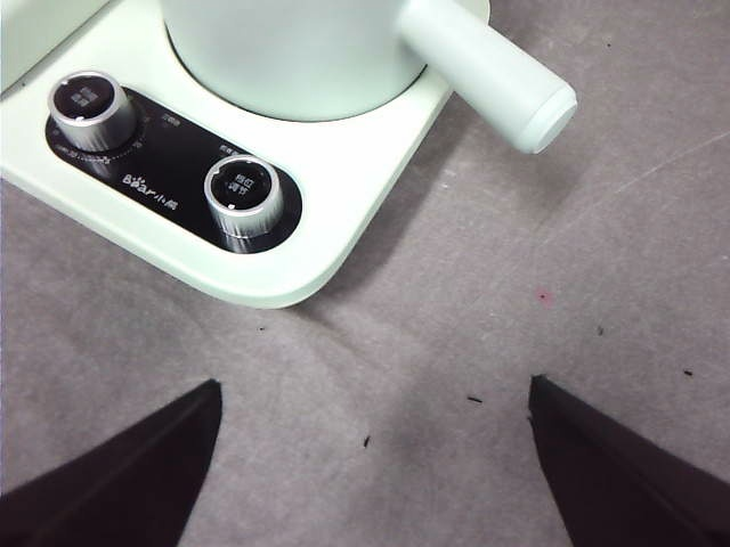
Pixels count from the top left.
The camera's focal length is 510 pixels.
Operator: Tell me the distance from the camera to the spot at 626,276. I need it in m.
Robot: Roughly 0.315 metres from the viewpoint.
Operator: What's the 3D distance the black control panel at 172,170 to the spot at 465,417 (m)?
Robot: That's roughly 0.194 metres.
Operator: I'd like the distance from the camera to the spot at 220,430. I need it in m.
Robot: 0.258 metres, roughly.
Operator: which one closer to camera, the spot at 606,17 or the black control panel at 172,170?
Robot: The black control panel at 172,170, by the look of it.
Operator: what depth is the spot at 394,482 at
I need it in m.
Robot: 0.256 metres or so.
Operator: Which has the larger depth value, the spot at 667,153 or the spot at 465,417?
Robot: The spot at 667,153 is further.
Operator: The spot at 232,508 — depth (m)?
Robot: That's 0.245 metres.
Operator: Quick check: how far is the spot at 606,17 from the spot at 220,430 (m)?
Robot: They're about 0.406 metres apart.
